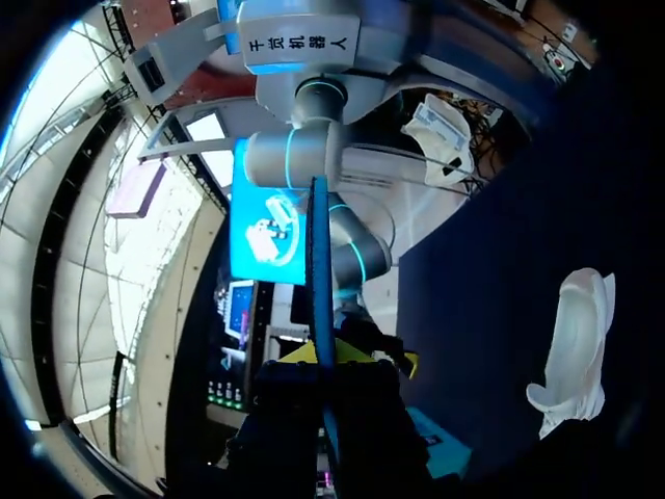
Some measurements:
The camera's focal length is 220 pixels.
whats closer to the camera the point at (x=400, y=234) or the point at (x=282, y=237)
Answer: Of the point at (x=400, y=234) and the point at (x=282, y=237), the shallower in depth is the point at (x=282, y=237).
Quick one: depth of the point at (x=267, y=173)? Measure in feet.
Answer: In this image, the depth of the point at (x=267, y=173) is roughly 1.2 feet.
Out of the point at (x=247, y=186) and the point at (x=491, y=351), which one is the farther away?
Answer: Of the point at (x=247, y=186) and the point at (x=491, y=351), the one farther from the camera is the point at (x=247, y=186).
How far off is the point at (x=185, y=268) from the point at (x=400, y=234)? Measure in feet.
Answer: The actual distance between the point at (x=400, y=234) and the point at (x=185, y=268) is close to 18.8 feet.
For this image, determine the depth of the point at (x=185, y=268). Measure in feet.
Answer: The depth of the point at (x=185, y=268) is 17.6 feet.
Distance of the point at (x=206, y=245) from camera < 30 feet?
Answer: yes
